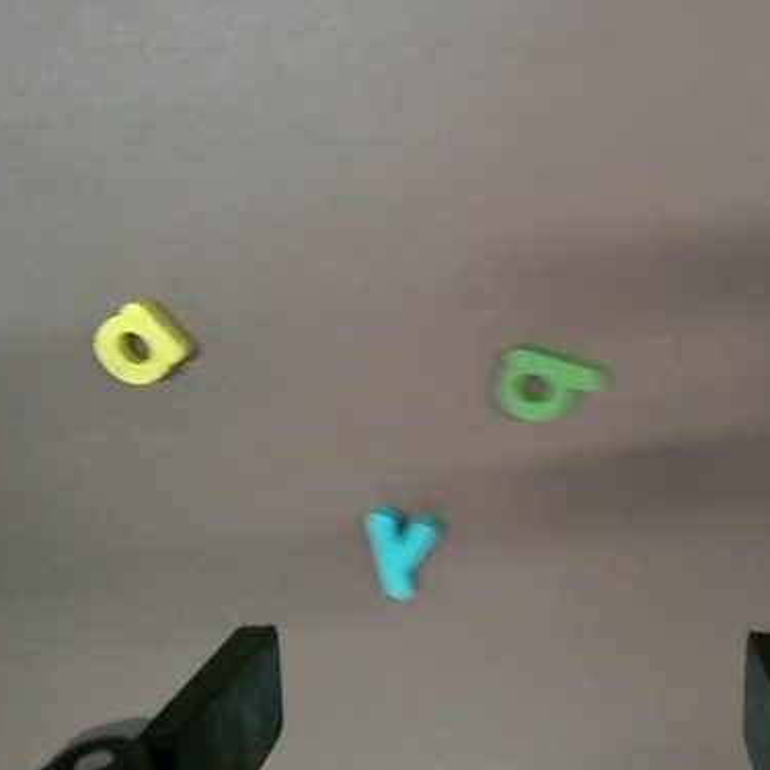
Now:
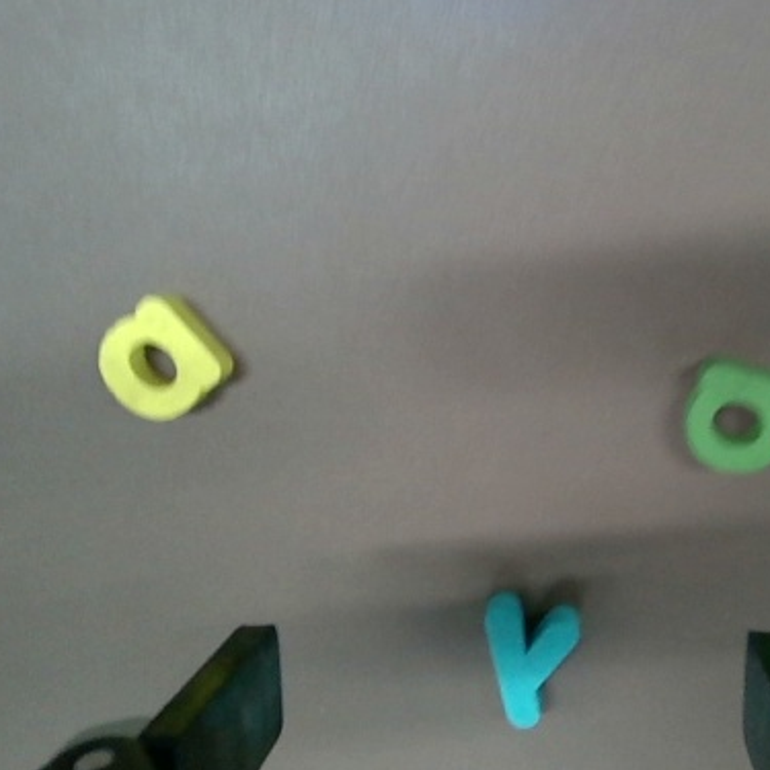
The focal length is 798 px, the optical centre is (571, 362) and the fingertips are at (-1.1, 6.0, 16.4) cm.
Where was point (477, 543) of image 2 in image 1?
[362, 471]
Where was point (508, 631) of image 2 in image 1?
[385, 530]
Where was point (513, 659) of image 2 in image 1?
[389, 550]
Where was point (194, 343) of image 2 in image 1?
[162, 334]
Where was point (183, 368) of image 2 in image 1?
[155, 350]
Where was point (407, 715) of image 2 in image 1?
[316, 591]
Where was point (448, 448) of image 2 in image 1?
[341, 406]
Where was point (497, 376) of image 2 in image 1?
[374, 356]
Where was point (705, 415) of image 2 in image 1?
[513, 384]
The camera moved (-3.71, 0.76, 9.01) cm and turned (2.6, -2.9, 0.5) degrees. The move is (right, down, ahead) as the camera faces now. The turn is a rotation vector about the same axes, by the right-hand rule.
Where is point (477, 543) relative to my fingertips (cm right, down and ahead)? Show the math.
Match in image 1: (362, 471)
Lens distortion: small
With the camera's turn undone = (362, 471) rotated by (-2.6, 2.9, -0.5) degrees = (404, 508)
Parallax in x = 404 − 477 = -73 px
Pixels from centre = 404 − 571 = -167 px
Depth = (focal length × move right − pixels from centre × move ahead) ÷ parallax = (798 × (-3.71) − (-167) × 9.01) ÷ (-73) = (-2960.58 − (-1504.67)) ÷ (-73) = -1455.91 ÷ (-73) = 19.9 cm
Right of the camera = (x − centre x) × depth ÷ focal length = (477 − 571) × 19.9 ÷ 798 = -2.3 cm
Down from the camera = (y − centre y) × depth ÷ focal length = (543 − 362) × 19.9 ÷ 798 = 4.5 cm
Offset = (right, down, depth) − fingertips = (-2.3, 4.5, 19.9) − (-1.1, 6.0, 16.4) = (-1.2, -1.5, 3.5) cm
Would the fingertips close on that exact spot? no
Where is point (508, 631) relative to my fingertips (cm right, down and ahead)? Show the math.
Match in image 1: (385, 530)
Lens distortion: small
With the camera's turn undone = (385, 530) rotated by (-2.6, 2.9, -0.5) degrees = (427, 568)
Parallax in x = 427 − 508 = -81 px
Pixels from centre = 427 − 571 = -144 px
Depth = (focal length × move right − pixels from centre × move ahead) ÷ parallax = (798 × (-3.71) − (-144) × 9.01) ÷ (-81) = (-2960.58 − (-1297.44)) ÷ (-81) = -1663.14 ÷ (-81) = 20.5 cm
Right of the camera = (x − centre x) × depth ÷ focal length = (508 − 571) × 20.5 ÷ 798 = -1.6 cm
Down from the camera = (y − centre y) × depth ÷ focal length = (631 − 362) × 20.5 ÷ 798 = 6.9 cm
Offset = (right, down, depth) − fingertips = (-1.6, 6.9, 20.5) − (-1.1, 6.0, 16.4) = (-0.5, 0.9, 4.1) cm
Would the fingertips close on that exact spot? no
